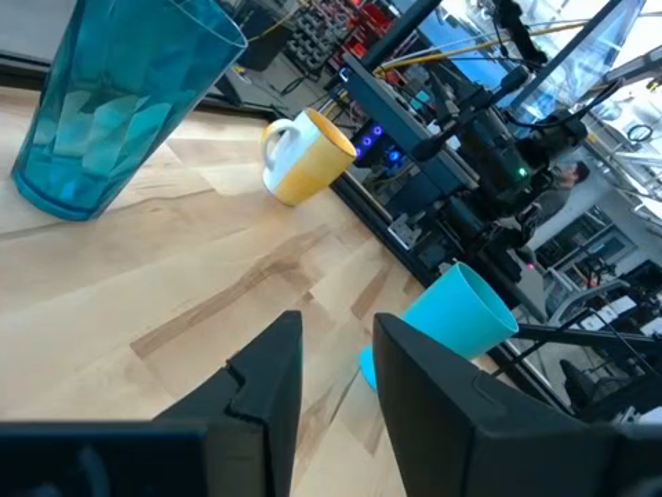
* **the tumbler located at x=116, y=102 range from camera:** 255 mm
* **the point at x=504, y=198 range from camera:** 687 mm
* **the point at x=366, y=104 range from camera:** 1129 mm
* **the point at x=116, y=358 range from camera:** 259 mm
